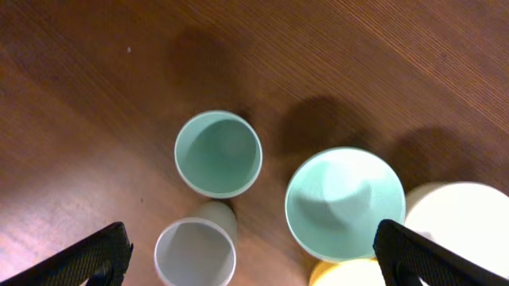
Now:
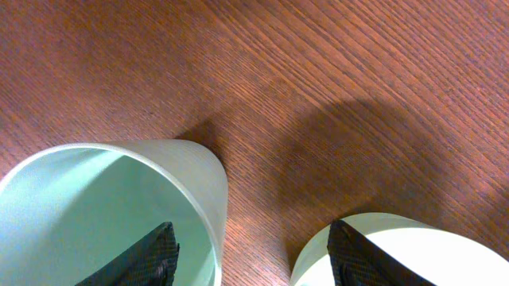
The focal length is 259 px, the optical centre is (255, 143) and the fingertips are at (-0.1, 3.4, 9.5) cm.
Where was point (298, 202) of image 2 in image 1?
[292, 152]
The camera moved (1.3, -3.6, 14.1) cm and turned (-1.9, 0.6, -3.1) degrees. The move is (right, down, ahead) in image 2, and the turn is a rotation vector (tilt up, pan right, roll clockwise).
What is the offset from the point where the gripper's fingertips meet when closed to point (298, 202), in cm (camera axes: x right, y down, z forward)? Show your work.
Same point in image 1: (292, 152)
Lens distortion: small
Corrected for the turn = (292, 152) rotated by (1.9, -0.6, 3.1) degrees = (289, 145)
Disparity in y = 145 - 202 = -57 px
Pixels from centre = 145 - 143 = 2 px
Depth = (focal length * move down - pixels from centre * move ahead) / disparity = (259 * (-3.6) - 2 * 14.1) / (-57) = (-932.4 - 28.2) / (-57) = -960.6 / (-57) = 16.9 cm
Right of the camera = (x - centre x) * depth / focal length = (298 - 255) * 16.9 / 259 = 2.8 cm
Down from the camera = (y - centre y) * depth / focal length = (202 - 143) * 16.9 / 259 = 3.8 cm
From the fingertips = (right, down, depth) - fingertips = (2.8, 3.8, 16.9) - (-0.1, 3.4, 9.5) = (2.9, 0.4, 7.4) cm
Between the fingers? no
